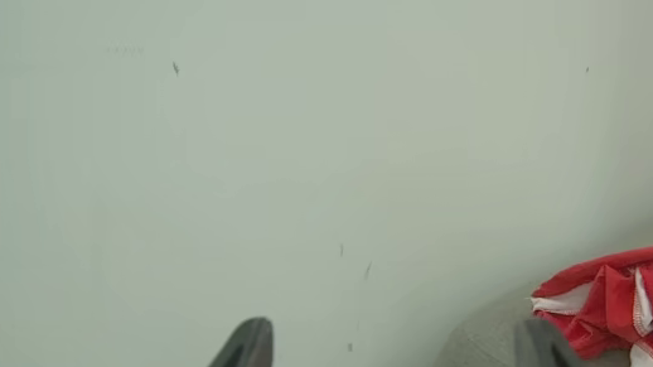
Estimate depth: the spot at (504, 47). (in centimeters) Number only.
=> 78.0
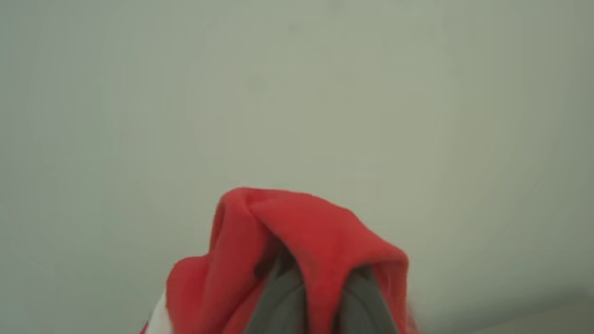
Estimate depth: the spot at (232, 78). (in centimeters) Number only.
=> 39.2
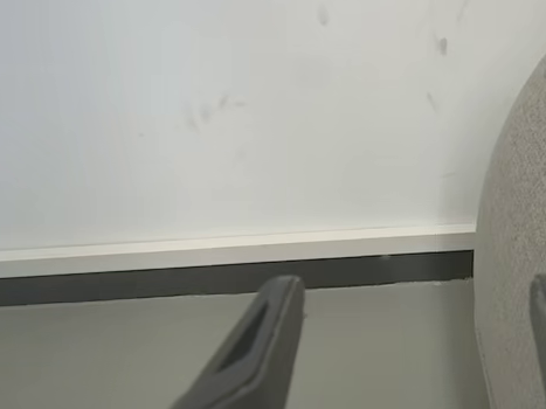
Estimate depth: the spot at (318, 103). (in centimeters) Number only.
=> 49.2
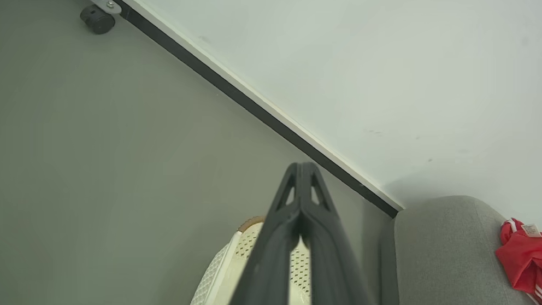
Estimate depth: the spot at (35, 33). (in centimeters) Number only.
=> 56.0
